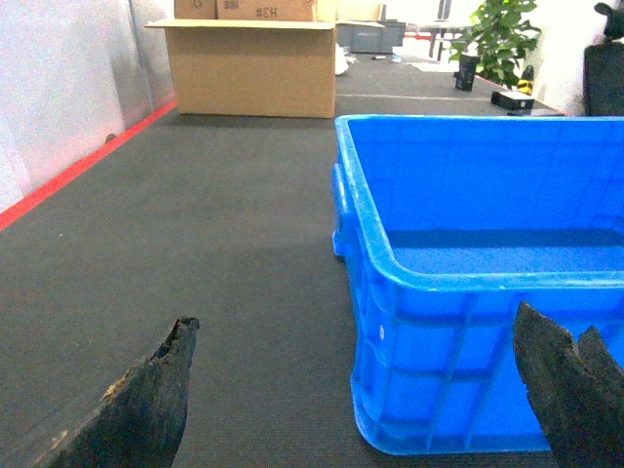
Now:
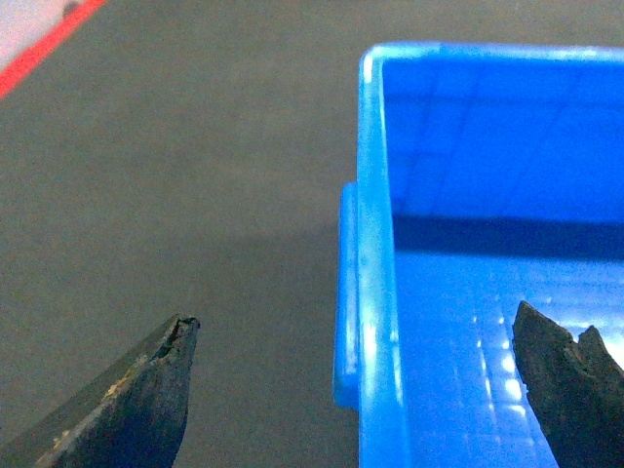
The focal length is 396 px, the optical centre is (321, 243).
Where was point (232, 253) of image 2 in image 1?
[252, 257]
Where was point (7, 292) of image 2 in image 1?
[87, 283]
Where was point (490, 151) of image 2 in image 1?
[416, 175]
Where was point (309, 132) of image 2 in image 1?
[297, 197]
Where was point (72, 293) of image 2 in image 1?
[137, 282]
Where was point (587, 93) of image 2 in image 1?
[460, 136]
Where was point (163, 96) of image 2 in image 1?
[188, 181]
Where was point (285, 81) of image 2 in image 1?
[276, 172]
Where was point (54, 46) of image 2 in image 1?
[101, 157]
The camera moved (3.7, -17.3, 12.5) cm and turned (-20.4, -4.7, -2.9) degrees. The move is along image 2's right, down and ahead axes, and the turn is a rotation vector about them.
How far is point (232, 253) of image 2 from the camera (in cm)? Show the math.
Same point in image 1: (252, 257)
Lens distortion: small
Without the rotation = (252, 257) rotated by (20.4, 4.7, 2.9) degrees = (286, 109)
Disparity in y = 109 - 253 = -144 px
Pixels from centre = 109 - 243 = -134 px
Depth = (focal length × move down - pixels from centre × move ahead) / disparity = (396 × (-17.3) - (-134) × 12.5) / (-144) = (-6850.8 - (-1675)) / (-144) = -5175.8 / (-144) = 35.9 cm
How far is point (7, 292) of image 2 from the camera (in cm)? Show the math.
Same point in image 1: (87, 283)
Lens distortion: small
Without the rotation = (87, 283) rotated by (20.4, 4.7, 2.9) degrees = (124, 130)
Disparity in y = 130 - 292 = -162 px
Pixels from centre = 130 - 243 = -113 px
Depth = (focal length × move down - pixels from centre × move ahead) / disparity = (396 × (-17.3) - (-113) × 12.5) / (-162) = (-6850.8 - (-1412.5)) / (-162) = -5438.3 / (-162) = 33.6 cm
